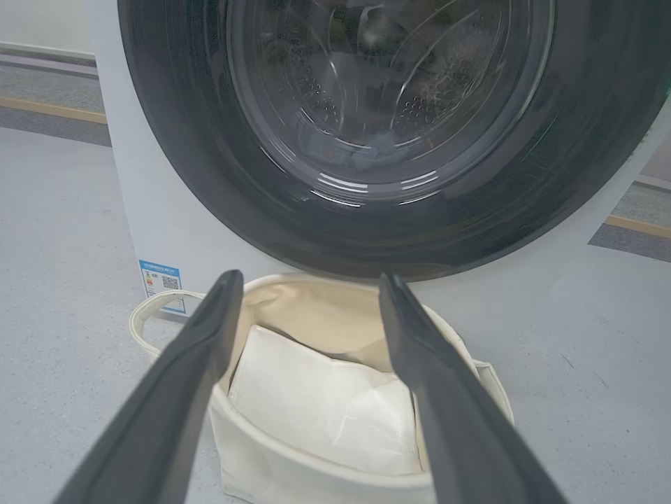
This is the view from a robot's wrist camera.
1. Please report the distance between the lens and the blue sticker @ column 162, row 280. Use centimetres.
55.4 cm.
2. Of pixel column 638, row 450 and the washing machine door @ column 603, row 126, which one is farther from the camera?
Pixel column 638, row 450.
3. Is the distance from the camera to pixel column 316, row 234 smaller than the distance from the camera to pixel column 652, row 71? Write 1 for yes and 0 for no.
0
